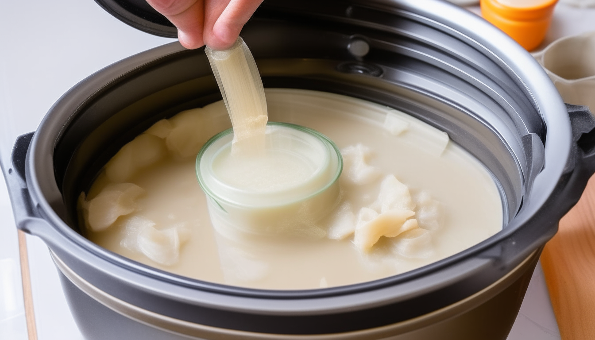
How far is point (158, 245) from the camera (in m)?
0.718
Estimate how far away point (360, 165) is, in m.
0.764
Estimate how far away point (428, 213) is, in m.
0.734
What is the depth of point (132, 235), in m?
0.733
